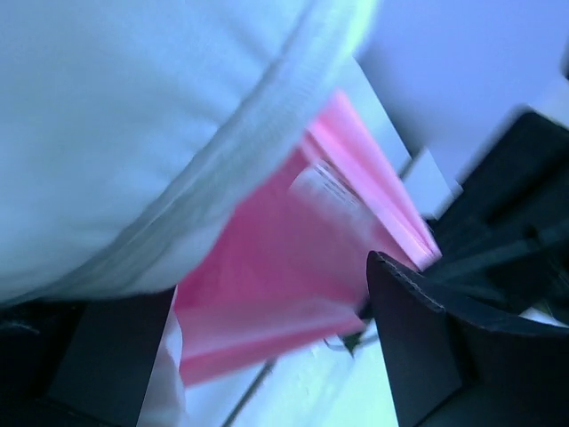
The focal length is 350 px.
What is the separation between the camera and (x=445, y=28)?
50.5cm

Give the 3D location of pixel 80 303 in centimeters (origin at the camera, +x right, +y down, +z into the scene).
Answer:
(-4.9, 2.1, 8.3)

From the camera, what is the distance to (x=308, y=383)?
1.684 ft

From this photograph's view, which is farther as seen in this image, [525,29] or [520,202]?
[525,29]

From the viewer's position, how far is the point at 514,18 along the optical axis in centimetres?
44.8

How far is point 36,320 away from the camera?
0.069 m

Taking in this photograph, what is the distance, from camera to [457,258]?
0.521 ft

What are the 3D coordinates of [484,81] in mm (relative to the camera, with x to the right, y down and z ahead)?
(303, -206, 525)

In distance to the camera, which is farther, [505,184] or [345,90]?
[345,90]

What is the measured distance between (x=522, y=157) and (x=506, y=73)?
433 millimetres

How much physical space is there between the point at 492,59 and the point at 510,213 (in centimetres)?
44.7

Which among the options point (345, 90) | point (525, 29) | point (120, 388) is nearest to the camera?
point (120, 388)

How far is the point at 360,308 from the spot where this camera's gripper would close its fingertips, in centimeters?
5.2

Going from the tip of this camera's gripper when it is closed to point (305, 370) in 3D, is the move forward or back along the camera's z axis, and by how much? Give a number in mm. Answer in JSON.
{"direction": "forward", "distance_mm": 361}

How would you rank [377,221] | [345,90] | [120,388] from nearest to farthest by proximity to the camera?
1. [120,388]
2. [377,221]
3. [345,90]

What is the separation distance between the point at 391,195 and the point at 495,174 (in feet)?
0.197

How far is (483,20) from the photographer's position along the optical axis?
1.545ft

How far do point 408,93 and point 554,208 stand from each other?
521 mm

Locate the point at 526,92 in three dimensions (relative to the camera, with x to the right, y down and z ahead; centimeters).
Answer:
(35.1, -18.1, 50.1)

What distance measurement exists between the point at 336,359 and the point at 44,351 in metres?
0.533

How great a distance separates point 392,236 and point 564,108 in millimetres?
504

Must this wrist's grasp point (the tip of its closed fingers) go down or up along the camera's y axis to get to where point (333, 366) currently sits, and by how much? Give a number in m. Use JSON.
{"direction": "down", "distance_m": 0.216}

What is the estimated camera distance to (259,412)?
18.31 inches

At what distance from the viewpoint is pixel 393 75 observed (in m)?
0.609

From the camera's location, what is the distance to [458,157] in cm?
65.0

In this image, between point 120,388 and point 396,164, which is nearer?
point 120,388

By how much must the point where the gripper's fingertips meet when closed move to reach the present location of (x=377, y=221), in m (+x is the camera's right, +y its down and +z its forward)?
(0.048, -0.014, 0.007)
